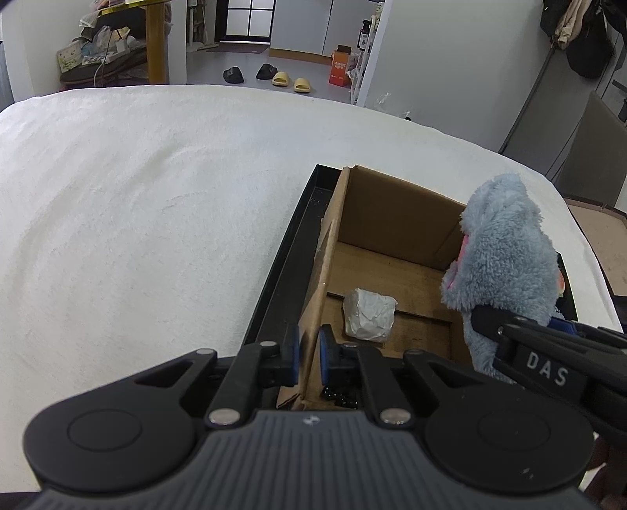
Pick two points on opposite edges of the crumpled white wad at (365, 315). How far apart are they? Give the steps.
Real span ~ 4.4 cm
Opposite edges: (343, 310), (393, 323)
Apparent span = sqrt((393 - 343)**2 + (323 - 310)**2) = 52 px
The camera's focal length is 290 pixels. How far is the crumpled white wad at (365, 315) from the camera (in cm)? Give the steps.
Depth = focal length * real span / apparent span = 290 * 4.4 / 52 = 24.5 cm
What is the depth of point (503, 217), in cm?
13.4
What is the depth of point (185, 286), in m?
0.266
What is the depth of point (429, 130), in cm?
57.8
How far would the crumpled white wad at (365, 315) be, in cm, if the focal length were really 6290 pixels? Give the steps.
Depth = focal length * real span / apparent span = 6290 * 4.4 / 52 = 532.2 cm
